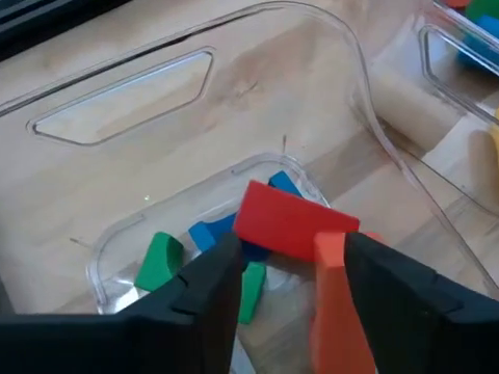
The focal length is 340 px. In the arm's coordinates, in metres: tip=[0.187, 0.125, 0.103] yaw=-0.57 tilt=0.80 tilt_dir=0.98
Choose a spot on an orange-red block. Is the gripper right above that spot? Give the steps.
Orange-red block: pixel (281, 219)
Spot straight below the gripper: (276, 294)
Gap right in the image ~ -0.001 m
Gap up in the image ~ 0.024 m
Image right, in the arm's axes = (cos(yaw), sin(yaw)) = (cos(-0.57), sin(-0.57)) = (0.842, -0.540)
Image up, in the arm's axes = (-sin(yaw), cos(yaw)) = (0.540, 0.842)
Move = gap right * image right + gap up * image up = -0.001 * (0.842, -0.540) + 0.024 * (0.540, 0.842) = (0.012, 0.021) m
Target = tip + move = (0.187, 0.125) + (0.012, 0.021) = (0.199, 0.146) m
Distance to move = sqrt(0.012**2 + 0.021**2) = 0.024 m
Lined up (within 0.02 m)? 0.024 >= 0.02, so no
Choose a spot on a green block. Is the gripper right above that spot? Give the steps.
Green block: pixel (162, 260)
Spot straight below the gripper: (276, 294)
Gap right in the image ~ -0.060 m
Gap up in the image ~ 0.012 m
Image right, in the arm's axes = (cos(yaw), sin(yaw)) = (cos(-0.57), sin(-0.57)) = (0.842, -0.540)
Image up, in the arm's axes = (-sin(yaw), cos(yaw)) = (0.540, 0.842)
Move = gap right * image right + gap up * image up = -0.060 * (0.842, -0.540) + 0.012 * (0.540, 0.842) = (-0.044, 0.043) m
Target = tip + move = (0.187, 0.125) + (-0.044, 0.043) = (0.143, 0.168) m
Distance to move = sqrt((-0.044)**2 + 0.043**2) = 0.062 m
Lined up (within 0.02 m)? 0.062 >= 0.02, so no
